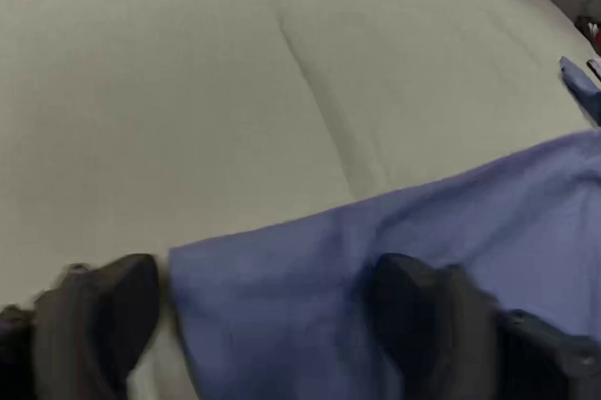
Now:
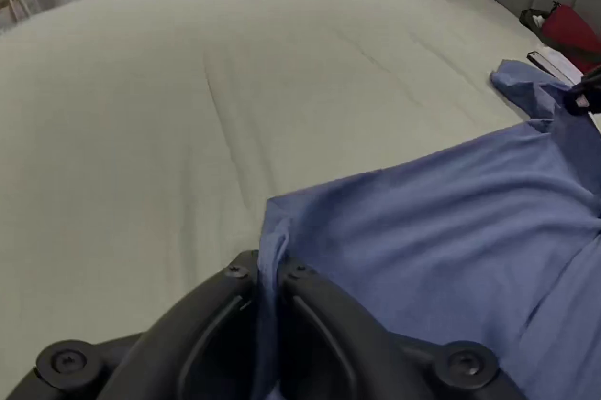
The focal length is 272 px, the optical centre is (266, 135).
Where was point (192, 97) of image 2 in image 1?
[266, 44]
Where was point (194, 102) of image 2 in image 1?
[270, 51]
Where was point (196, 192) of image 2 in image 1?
[286, 173]
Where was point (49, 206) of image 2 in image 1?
[60, 176]
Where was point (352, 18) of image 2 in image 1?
out of view
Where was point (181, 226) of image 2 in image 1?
[264, 223]
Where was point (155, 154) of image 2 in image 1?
[220, 112]
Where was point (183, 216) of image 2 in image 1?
[267, 207]
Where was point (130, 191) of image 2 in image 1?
[182, 163]
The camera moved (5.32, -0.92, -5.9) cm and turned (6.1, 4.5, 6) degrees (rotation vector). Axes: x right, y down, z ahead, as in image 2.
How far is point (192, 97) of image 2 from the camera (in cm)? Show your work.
In image 1: (266, 44)
Lens distortion: small
Without the rotation = (266, 44) rotated by (-6.1, -4.5, -6) degrees = (237, 76)
Parallax in x = 237 − 192 = 45 px
Pixels from centre = 237 − 266 = -29 px
Depth = (focal length × move right − pixels from centre × move ahead) ÷ parallax = (272 × 5.32 − (-29) × (-5.9)) ÷ 45 = (1447.04 − 171.1) ÷ 45 = 1275.94 ÷ 45 = 28.4 cm
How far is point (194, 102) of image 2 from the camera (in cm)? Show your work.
In image 1: (270, 51)
Lens distortion: small
Without the rotation = (270, 51) rotated by (-6.1, -4.5, -6) degrees = (242, 83)
Parallax in x = 242 − 194 = 48 px
Pixels from centre = 242 − 266 = -24 px
Depth = (focal length × move right − pixels from centre × move ahead) ÷ parallax = (272 × 5.32 − (-24) × (-5.9)) ÷ 48 = (1447.04 − 141.6) ÷ 48 = 1305.44 ÷ 48 = 27.2 cm
